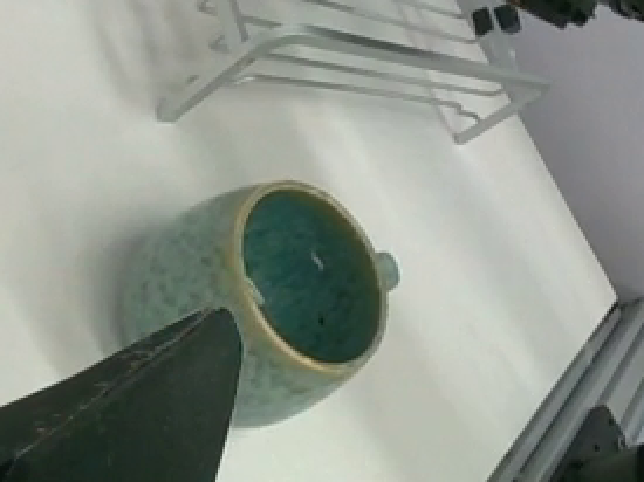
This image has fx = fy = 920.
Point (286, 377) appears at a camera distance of 390 millimetres.
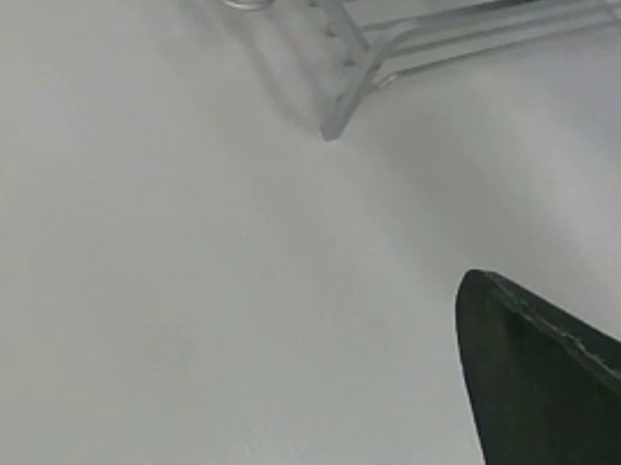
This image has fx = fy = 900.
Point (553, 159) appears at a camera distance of 612 millimetres.
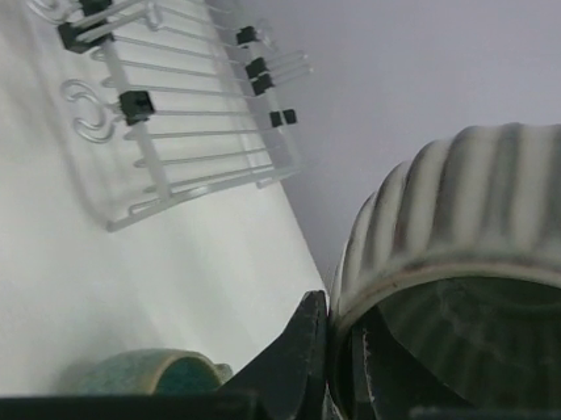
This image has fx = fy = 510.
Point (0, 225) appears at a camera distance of 373 millimetres.
